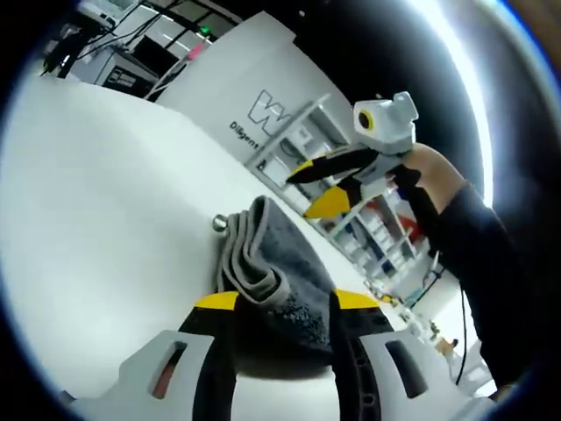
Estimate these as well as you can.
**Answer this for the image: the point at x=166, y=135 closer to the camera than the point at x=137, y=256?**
No

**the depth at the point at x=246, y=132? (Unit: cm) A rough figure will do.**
Approx. 248 cm

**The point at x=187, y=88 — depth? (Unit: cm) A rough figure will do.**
Approx. 198 cm

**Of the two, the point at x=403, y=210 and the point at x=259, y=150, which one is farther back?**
The point at x=403, y=210

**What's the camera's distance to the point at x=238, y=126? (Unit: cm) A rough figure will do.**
Approx. 242 cm

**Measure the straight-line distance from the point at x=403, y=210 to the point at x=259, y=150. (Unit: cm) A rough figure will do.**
Approx. 357 cm

